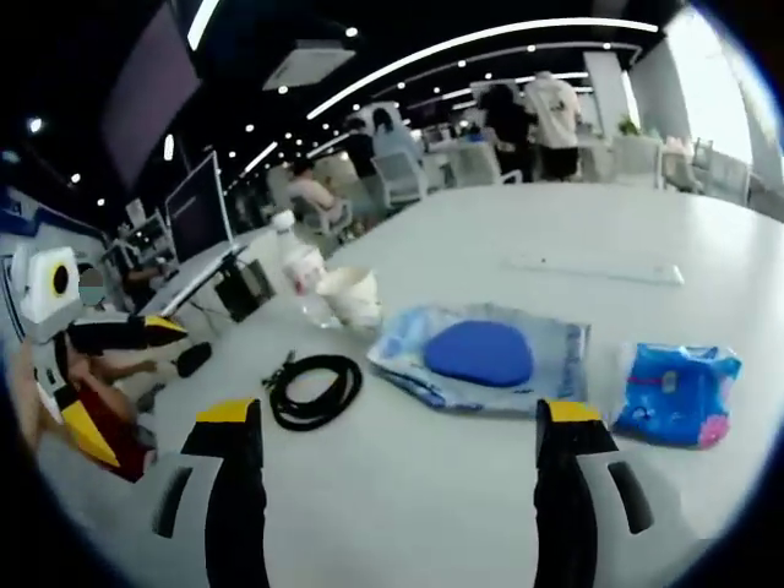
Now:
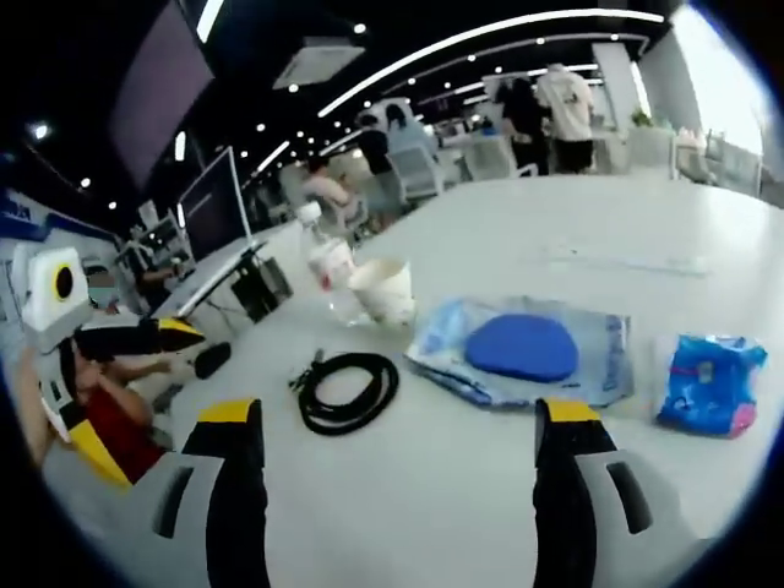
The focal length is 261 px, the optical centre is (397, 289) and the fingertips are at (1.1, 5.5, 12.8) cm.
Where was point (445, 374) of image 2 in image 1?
[403, 376]
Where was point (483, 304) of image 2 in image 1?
[447, 310]
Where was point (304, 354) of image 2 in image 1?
[278, 355]
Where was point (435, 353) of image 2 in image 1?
[395, 357]
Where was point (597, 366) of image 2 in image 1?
[552, 373]
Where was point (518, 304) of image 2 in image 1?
[480, 311]
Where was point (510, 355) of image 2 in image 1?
[466, 360]
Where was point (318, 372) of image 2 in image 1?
[289, 372]
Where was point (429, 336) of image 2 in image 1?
[389, 340]
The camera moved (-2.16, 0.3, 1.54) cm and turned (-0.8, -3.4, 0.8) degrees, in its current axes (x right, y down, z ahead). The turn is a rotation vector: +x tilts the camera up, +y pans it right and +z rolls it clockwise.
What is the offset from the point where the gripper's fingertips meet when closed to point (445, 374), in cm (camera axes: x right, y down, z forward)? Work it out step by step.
Match in image 1: (403, 376)
Lens distortion: too large to triangulate
Estimated depth ≈ 22.4 cm
Right of the camera ≈ 4.3 cm
Down from the camera ≈ 7.7 cm
Offset = (right, down, depth) - fingertips = (4.3, 7.7, 22.4) - (1.1, 5.5, 12.8) = (3.2, 2.2, 9.6) cm
If I closed now, would that point be between the fingertips? no
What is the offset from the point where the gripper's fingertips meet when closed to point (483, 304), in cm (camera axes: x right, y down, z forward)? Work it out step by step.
Match in image 1: (447, 310)
Lens distortion: too large to triangulate
Estimated depth ≈ 28.7 cm
Right of the camera ≈ 9.9 cm
Down from the camera ≈ 1.7 cm
Offset = (right, down, depth) - fingertips = (9.9, 1.7, 28.7) - (1.1, 5.5, 12.8) = (8.8, -3.8, 15.9) cm
If I closed now, would that point be between the fingertips? no
